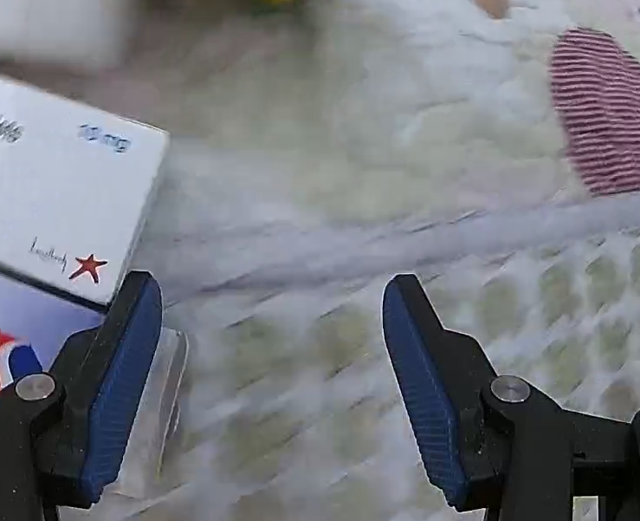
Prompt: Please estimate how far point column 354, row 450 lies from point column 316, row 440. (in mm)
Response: Around 11 millimetres.

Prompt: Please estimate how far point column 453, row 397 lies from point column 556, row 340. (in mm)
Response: Around 97 millimetres.

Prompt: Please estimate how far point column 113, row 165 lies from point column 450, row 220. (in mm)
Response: Around 101 millimetres.

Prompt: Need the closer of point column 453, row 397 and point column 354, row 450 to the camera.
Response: Point column 453, row 397.

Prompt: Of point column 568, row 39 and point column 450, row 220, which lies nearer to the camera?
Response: Point column 450, row 220.

